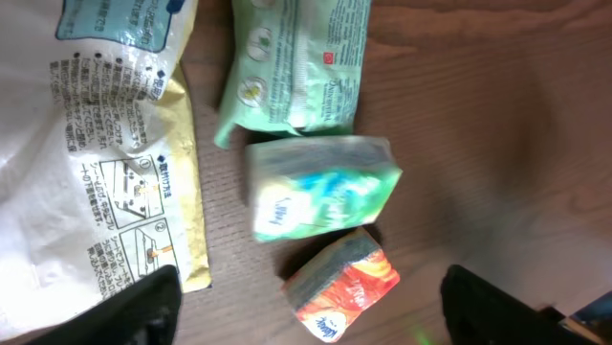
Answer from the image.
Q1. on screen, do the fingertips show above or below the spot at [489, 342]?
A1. Above.

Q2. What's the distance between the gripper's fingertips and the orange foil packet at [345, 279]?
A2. Approximately 10.9 cm.

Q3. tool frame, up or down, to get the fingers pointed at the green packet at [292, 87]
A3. Up.

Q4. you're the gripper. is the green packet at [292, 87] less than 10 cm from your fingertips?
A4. yep

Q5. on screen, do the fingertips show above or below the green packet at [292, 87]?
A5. Below.

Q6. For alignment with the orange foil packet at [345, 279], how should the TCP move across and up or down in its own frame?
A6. Right 2.4 cm / down 7.4 cm.

